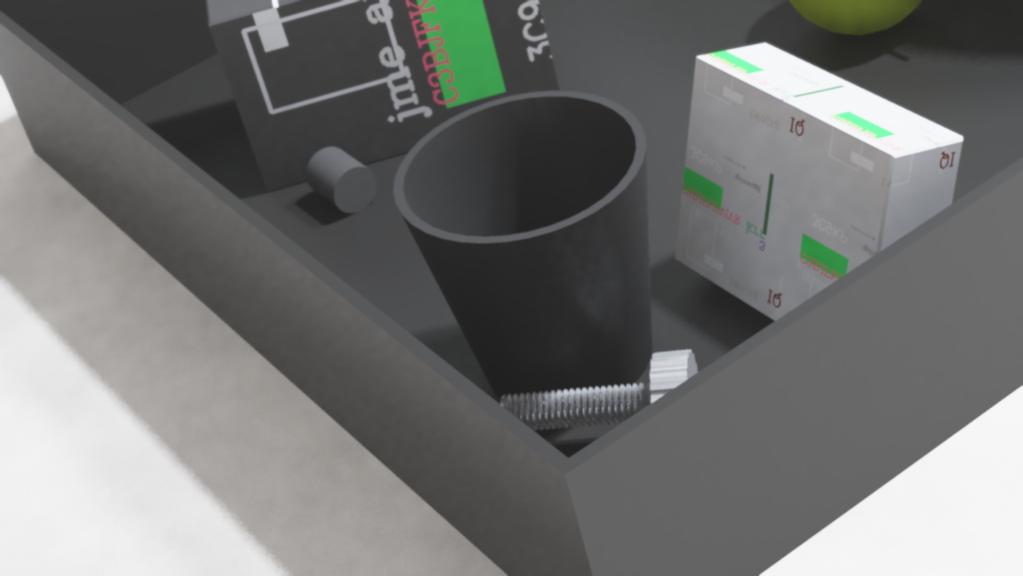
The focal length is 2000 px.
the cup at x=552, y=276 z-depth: 57.6 centimetres
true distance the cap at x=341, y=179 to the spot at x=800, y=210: 19.4 centimetres
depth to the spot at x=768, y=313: 62.0 centimetres
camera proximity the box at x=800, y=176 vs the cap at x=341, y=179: the box
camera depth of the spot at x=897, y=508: 56.2 centimetres
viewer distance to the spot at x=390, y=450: 61.0 centimetres
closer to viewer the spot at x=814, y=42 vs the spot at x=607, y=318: the spot at x=607, y=318
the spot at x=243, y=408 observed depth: 66.1 centimetres
